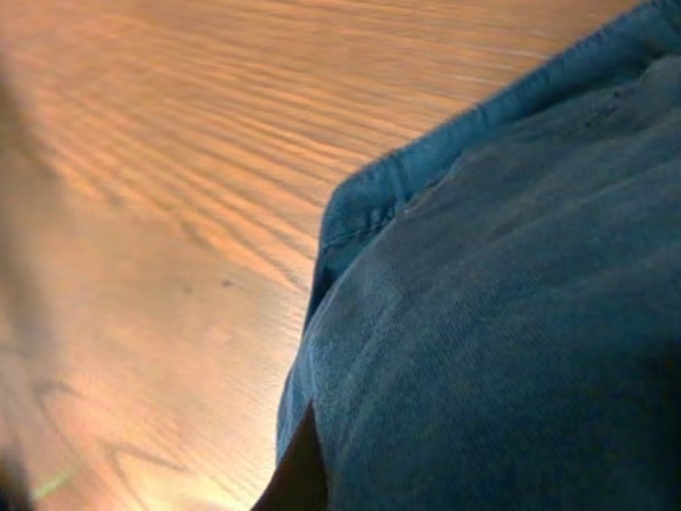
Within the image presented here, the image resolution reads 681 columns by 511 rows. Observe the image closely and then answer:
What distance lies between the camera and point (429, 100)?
255mm

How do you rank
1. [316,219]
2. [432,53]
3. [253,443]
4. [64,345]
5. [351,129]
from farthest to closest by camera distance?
[64,345] > [253,443] > [316,219] > [351,129] > [432,53]

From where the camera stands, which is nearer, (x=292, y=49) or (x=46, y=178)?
(x=292, y=49)

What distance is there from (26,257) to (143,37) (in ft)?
0.815

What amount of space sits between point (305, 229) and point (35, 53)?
0.289 metres

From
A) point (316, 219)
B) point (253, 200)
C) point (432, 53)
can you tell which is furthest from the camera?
point (253, 200)

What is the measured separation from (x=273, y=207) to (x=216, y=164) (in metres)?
0.052

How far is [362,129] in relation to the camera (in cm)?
27.7

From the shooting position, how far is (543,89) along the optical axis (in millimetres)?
222

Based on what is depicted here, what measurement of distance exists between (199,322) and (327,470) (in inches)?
12.50

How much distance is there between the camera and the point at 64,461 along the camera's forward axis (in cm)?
50.3

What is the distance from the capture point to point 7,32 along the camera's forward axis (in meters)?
0.431

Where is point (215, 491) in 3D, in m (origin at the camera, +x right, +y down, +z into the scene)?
(-0.094, 0.178, 0.394)

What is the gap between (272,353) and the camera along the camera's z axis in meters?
0.339

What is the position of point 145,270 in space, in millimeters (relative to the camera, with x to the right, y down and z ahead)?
(-146, 11, 391)

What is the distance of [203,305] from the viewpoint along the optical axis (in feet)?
1.195

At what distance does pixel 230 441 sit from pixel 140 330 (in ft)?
0.369

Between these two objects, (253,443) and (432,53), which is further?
(253,443)

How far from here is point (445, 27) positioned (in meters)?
0.245

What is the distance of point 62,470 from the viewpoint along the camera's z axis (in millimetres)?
508

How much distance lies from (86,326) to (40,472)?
20.3 centimetres

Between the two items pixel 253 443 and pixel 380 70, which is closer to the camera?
pixel 380 70

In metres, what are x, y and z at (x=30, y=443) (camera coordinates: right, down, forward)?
(-0.313, 0.190, 0.531)
